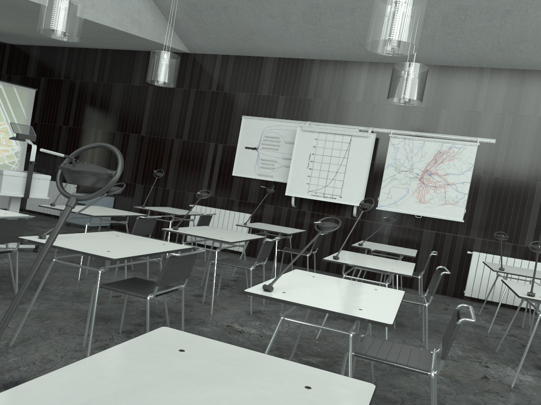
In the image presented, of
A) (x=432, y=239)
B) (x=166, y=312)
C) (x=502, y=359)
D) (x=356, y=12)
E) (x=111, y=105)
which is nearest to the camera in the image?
(x=166, y=312)

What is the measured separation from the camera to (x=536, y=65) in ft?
20.5

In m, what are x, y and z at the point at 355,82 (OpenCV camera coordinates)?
(1.30, -1.84, 7.14)

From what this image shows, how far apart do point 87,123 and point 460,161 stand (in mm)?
6482

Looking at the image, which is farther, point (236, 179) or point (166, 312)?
point (236, 179)

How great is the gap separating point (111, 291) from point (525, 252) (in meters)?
5.41

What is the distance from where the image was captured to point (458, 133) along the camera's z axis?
21.7 feet

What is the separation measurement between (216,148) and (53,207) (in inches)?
140

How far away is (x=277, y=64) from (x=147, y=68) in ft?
8.06

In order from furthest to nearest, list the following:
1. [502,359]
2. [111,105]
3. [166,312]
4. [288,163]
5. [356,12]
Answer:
1. [111,105]
2. [288,163]
3. [356,12]
4. [502,359]
5. [166,312]

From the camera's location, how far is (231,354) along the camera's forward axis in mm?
1386

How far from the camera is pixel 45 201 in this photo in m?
8.85

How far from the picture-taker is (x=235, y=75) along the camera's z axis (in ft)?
25.6

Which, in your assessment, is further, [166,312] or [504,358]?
[504,358]

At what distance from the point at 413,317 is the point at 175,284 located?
2576 mm

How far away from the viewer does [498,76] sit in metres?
6.50

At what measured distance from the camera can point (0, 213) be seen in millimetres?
3663

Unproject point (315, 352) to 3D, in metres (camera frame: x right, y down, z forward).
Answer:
(0.34, 1.12, 3.50)

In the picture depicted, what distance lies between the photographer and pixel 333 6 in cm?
614

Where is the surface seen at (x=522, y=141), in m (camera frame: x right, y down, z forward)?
(3.41, -0.83, 6.35)

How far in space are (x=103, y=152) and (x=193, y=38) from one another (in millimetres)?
2685

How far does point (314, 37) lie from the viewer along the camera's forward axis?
22.5 ft

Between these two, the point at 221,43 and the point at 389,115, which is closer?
the point at 389,115
